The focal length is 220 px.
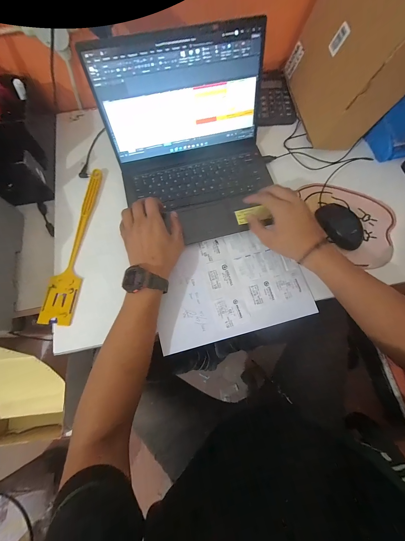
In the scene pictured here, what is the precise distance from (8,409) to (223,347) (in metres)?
0.759

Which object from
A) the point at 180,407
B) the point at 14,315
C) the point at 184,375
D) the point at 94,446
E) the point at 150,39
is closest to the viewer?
the point at 94,446

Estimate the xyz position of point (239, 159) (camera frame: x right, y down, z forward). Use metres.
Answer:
(0.086, -0.253, 0.500)

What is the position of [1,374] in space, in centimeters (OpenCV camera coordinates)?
(-62.1, 32.0, 67.3)

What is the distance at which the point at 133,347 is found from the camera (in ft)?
1.109

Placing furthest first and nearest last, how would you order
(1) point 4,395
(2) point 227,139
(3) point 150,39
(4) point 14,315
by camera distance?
(1) point 4,395 → (2) point 227,139 → (4) point 14,315 → (3) point 150,39

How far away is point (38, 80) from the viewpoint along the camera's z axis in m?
0.498

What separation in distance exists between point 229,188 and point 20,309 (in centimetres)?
48.8

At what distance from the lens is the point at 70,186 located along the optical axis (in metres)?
0.490

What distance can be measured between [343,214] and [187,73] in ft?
1.296

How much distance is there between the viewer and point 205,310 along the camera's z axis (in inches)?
16.11

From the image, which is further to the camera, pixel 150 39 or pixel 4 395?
pixel 4 395

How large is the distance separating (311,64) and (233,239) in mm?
426

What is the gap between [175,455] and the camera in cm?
51.5

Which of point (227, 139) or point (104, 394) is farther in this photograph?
point (227, 139)

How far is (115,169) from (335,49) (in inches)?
19.97

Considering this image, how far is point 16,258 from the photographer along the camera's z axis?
44.1 centimetres

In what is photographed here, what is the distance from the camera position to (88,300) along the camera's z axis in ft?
1.380

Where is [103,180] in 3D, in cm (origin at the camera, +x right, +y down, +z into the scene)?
(-22.3, -20.4, 49.3)

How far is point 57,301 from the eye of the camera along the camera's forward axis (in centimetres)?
40.7

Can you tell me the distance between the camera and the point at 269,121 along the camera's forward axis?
21.56 inches

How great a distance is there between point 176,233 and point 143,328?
0.175 metres

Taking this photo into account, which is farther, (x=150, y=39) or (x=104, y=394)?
(x=150, y=39)
